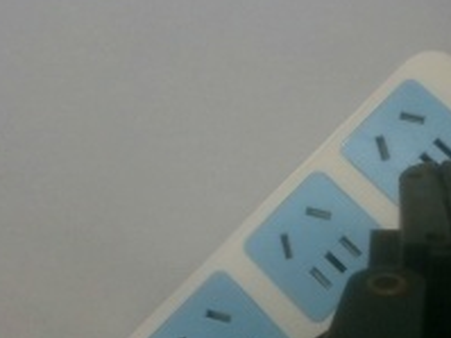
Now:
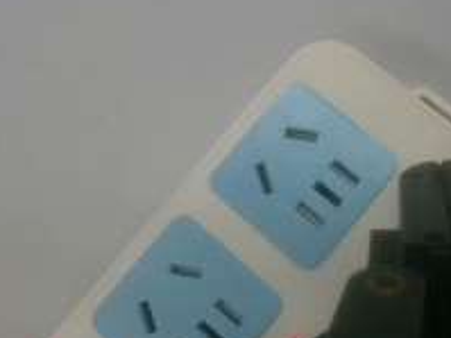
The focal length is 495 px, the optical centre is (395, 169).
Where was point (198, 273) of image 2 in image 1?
[327, 215]
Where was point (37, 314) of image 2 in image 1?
[171, 254]
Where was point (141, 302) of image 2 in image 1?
[281, 235]
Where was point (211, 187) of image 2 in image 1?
[341, 151]
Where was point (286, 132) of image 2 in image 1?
[401, 115]
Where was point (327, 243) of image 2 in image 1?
hidden
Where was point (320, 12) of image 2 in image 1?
[414, 34]
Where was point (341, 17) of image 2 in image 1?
[430, 39]
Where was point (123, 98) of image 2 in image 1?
[253, 89]
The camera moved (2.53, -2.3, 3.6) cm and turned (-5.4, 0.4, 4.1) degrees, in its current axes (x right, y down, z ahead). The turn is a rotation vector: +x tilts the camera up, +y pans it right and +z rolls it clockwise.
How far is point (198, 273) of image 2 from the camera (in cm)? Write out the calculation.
In image 1: (327, 215)
Lens distortion: small
Corrected for the turn = (327, 215) rotated by (5.4, -0.4, -4.1) degrees = (326, 173)
Parallax in x = 326 - 198 = 128 px
Pixels from centre = 326 - 395 = -69 px
Depth = (focal length * move right - pixels from centre * move ahead) / parallax = (495 * 2.53 - (-69) * 3.6) / 128 = (1252.35 - (-248.4)) / 128 = 1500.75 / 128 = 11.7 cm
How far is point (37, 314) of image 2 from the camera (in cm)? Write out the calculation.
In image 1: (171, 254)
Lens distortion: too large to triangulate
Depth: about 14.6 cm
